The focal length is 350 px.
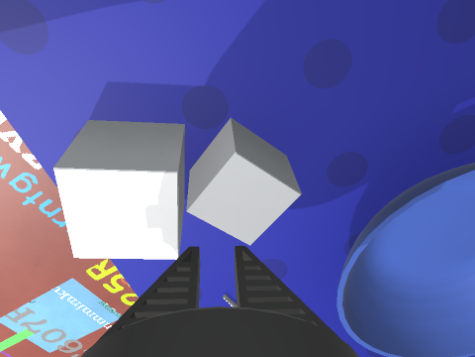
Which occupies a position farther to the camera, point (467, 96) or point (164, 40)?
point (467, 96)

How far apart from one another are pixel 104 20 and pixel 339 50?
0.326 ft

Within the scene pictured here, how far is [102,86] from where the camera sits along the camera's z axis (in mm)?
154

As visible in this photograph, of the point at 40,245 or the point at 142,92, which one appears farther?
the point at 40,245

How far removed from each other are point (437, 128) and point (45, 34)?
18.5 cm

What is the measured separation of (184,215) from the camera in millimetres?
195

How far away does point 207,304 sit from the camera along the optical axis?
0.778ft

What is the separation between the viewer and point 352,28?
0.149m

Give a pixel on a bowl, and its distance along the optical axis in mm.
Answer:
(449, 265), 226 mm

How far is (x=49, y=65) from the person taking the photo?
14.8 centimetres

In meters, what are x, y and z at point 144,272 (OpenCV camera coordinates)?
(-0.059, 0.059, 0.217)

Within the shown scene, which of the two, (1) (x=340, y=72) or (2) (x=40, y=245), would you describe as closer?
(1) (x=340, y=72)

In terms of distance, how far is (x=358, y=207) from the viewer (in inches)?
7.92

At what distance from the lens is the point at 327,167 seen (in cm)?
18.5

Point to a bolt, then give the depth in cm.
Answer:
(229, 301), 23.1 cm

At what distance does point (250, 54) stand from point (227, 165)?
0.051m

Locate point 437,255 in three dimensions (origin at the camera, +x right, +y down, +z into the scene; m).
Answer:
(0.123, 0.047, 0.220)

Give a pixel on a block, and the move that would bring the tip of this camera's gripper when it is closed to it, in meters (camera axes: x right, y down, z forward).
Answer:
[240, 184], offset (0.010, -0.030, -0.004)

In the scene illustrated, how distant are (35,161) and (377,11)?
0.171 meters

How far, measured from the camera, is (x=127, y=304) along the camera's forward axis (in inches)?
9.13
